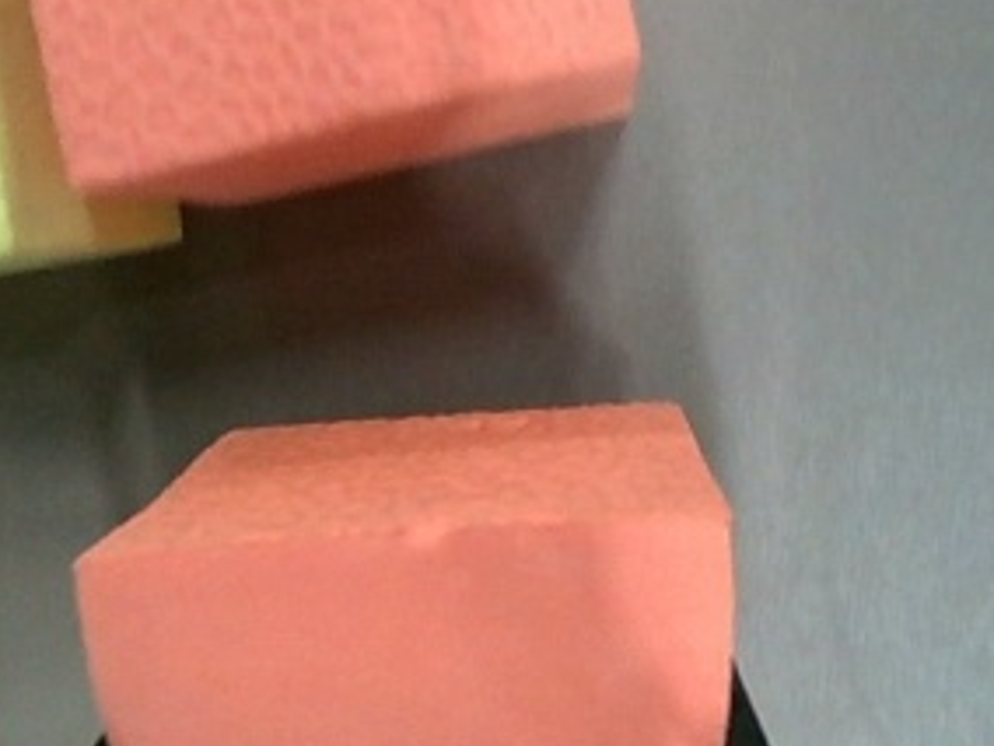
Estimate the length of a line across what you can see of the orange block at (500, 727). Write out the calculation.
Real size ≈ 5.5 cm
Edge pixels: (112, 742), (721, 719)
Size in the image = √((721 − 112)² + (742 − 719)²) = 609 px
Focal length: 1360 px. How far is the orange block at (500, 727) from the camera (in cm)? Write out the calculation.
Depth = focal length × real size ÷ size in the image = 1360 × 5.5 ÷ 609 = 12.3 cm
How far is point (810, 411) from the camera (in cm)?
19.5
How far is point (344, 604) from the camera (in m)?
0.119
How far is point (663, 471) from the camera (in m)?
0.138
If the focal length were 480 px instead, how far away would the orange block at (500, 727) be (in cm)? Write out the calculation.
Depth = focal length × real size ÷ size in the image = 480 × 5.5 ÷ 609 = 4.3 cm
